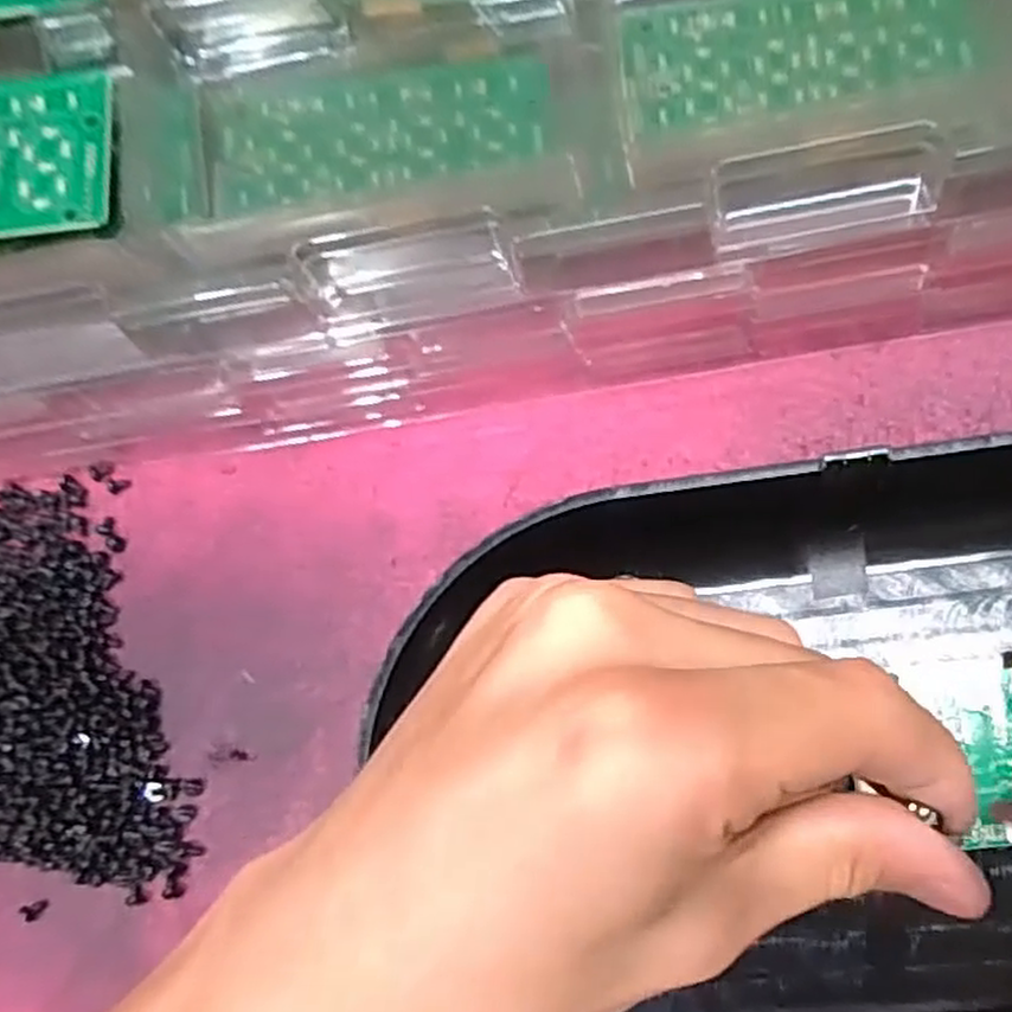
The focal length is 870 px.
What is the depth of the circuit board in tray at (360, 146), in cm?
24.3
